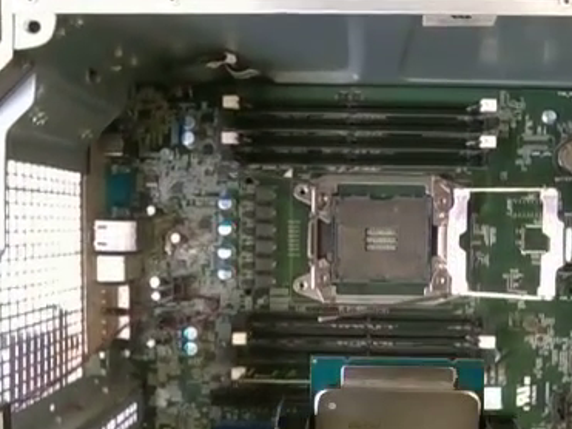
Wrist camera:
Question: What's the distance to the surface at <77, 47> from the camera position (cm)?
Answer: 26.3 centimeters

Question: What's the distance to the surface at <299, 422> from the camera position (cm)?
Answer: 14.6 centimeters

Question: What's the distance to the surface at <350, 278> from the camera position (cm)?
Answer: 36.1 centimeters

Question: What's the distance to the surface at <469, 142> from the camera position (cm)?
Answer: 35.2 centimeters

